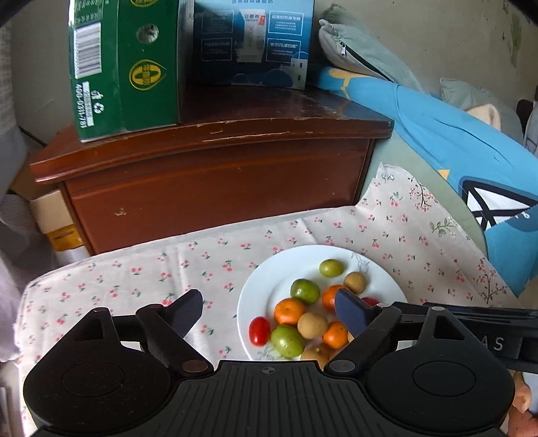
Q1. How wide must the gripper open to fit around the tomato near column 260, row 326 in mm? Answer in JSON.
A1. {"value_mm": 21}

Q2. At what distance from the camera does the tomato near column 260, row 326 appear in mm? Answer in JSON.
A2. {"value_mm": 232}

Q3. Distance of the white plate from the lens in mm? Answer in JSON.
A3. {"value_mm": 289}

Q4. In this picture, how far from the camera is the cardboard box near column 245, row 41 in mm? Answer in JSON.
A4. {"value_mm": 382}

